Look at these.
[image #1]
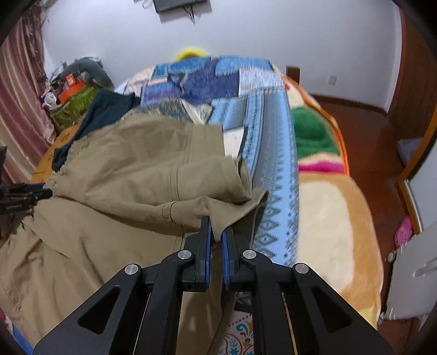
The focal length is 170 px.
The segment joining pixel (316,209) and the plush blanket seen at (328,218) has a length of 16 millimeters.
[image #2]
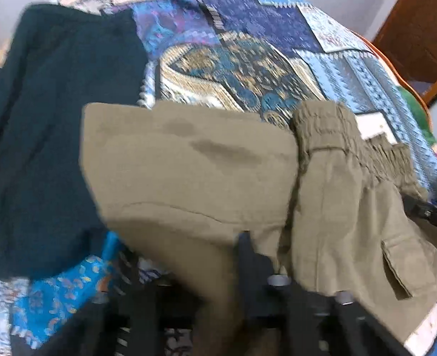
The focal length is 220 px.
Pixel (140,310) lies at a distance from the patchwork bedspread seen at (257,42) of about 281 millimeters.
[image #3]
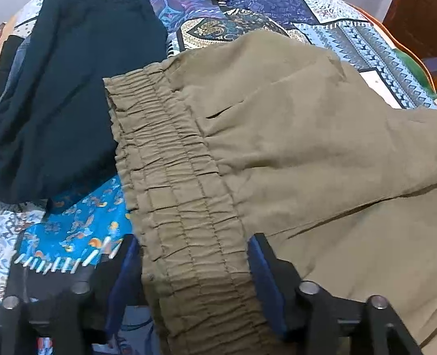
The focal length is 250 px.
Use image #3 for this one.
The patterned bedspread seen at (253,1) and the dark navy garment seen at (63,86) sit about 410 millimeters from each other.
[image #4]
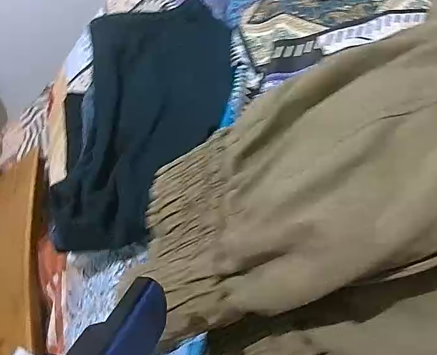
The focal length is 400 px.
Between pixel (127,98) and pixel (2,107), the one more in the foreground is pixel (127,98).
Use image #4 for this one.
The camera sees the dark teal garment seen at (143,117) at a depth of 455 millimeters.
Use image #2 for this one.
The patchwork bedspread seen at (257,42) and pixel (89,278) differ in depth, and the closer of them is pixel (89,278).
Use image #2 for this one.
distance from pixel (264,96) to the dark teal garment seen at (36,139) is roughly 219 millimeters
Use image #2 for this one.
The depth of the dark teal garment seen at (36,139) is 155 millimeters.
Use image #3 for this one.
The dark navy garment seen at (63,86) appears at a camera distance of 229 millimeters.
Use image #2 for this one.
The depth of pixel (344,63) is 302 millimeters.
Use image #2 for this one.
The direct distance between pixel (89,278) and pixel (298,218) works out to 162 millimeters.
